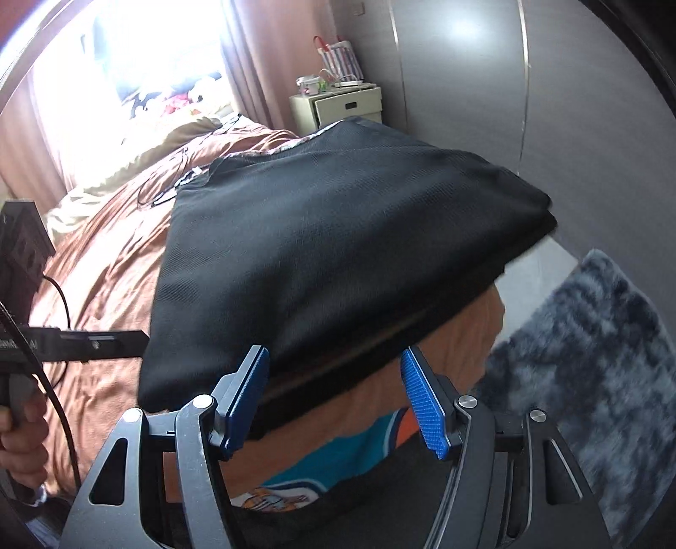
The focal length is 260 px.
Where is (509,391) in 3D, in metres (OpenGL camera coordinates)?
(0.446, -0.263, -0.537)

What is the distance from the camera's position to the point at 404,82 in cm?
124.4

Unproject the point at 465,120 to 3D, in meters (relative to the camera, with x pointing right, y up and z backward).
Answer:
(0.694, 0.884, -1.090)

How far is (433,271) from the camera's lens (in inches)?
5.44

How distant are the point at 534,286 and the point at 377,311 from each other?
0.895 meters

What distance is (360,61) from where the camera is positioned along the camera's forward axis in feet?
4.575

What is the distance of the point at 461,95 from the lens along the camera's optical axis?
0.999 m

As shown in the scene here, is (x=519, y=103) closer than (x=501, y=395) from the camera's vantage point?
No

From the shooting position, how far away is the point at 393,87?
1.346 meters

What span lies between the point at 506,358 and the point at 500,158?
1.019 meters

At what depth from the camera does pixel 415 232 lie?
5.96 inches

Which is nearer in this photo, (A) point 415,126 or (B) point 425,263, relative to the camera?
(B) point 425,263

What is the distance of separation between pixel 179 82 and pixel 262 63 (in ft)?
2.380

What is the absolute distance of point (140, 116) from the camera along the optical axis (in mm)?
1253

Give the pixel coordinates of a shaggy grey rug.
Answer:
(591, 359)

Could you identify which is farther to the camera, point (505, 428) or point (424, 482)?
point (424, 482)

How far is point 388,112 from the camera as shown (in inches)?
60.16

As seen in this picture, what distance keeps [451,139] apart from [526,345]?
1.203m
